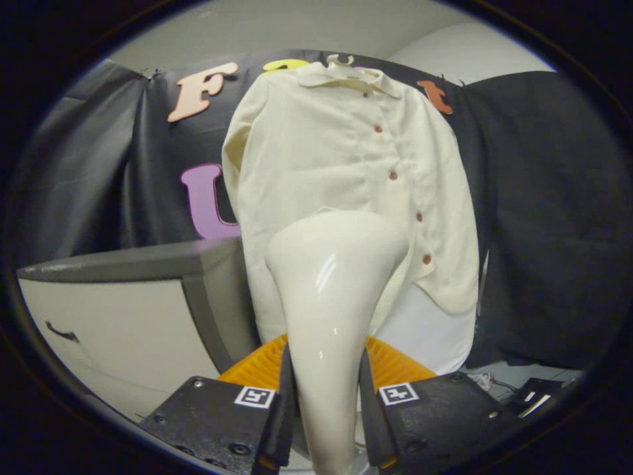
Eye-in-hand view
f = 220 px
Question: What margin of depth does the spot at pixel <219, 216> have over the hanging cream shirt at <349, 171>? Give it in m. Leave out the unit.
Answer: 0.321

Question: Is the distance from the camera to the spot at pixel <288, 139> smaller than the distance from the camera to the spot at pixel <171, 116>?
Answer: Yes.

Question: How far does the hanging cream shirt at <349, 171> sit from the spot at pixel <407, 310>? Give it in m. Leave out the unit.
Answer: 0.268

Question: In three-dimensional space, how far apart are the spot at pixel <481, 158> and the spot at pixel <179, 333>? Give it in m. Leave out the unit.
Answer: 1.163

